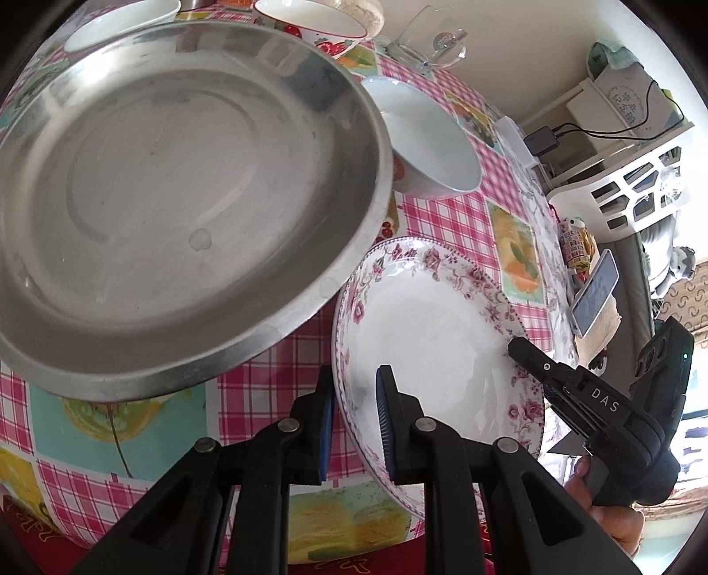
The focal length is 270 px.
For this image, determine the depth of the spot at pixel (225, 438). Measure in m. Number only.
0.112
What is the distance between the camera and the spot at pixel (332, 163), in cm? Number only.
13.4
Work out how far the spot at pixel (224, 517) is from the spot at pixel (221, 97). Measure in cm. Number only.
20.5
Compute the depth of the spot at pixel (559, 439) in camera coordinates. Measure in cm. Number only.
27.4
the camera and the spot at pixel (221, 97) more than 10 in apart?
no
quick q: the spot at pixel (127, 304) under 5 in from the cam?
yes
